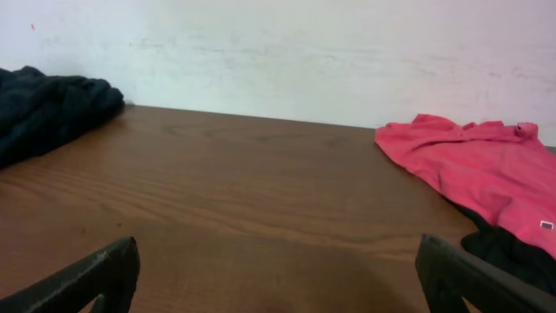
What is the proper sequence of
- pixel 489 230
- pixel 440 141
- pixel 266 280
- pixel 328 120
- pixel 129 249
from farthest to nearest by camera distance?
pixel 328 120, pixel 440 141, pixel 489 230, pixel 266 280, pixel 129 249

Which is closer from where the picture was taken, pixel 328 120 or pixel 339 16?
pixel 339 16

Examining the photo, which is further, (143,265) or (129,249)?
(143,265)

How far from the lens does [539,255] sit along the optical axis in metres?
0.27

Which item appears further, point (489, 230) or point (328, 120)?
point (328, 120)

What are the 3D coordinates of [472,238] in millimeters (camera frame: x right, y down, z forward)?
(227, 96, 322)

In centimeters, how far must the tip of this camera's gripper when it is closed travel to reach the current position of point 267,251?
22.9

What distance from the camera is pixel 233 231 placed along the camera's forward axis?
13.25 inches

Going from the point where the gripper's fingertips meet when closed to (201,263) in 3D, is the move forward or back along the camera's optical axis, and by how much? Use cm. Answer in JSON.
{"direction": "forward", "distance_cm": 20.1}

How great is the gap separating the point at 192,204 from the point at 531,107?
627 mm

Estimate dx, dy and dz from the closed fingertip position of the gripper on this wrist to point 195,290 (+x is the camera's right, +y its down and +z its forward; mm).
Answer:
(-77, 95, 173)

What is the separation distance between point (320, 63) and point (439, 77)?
22.5 cm

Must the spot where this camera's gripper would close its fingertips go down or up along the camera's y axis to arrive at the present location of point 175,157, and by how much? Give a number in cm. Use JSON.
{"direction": "up", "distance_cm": 3.0}

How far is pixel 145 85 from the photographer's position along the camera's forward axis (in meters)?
0.66

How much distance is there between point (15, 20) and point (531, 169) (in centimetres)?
105.3

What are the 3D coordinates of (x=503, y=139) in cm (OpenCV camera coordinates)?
(40.6, -2.8, 49.7)

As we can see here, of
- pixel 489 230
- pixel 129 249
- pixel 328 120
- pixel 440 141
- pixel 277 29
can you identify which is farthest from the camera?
pixel 328 120

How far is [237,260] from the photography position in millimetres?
300

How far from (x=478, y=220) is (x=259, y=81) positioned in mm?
450

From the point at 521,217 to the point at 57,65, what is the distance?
92.9 centimetres

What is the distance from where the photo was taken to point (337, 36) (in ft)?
1.73

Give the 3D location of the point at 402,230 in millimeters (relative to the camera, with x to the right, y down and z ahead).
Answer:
(156, 93, 344)

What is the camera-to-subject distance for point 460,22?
0.48 meters

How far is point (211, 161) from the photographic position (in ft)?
1.55

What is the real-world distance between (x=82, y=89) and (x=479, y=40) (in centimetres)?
73.7

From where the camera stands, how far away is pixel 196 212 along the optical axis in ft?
1.19

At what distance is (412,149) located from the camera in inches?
18.92
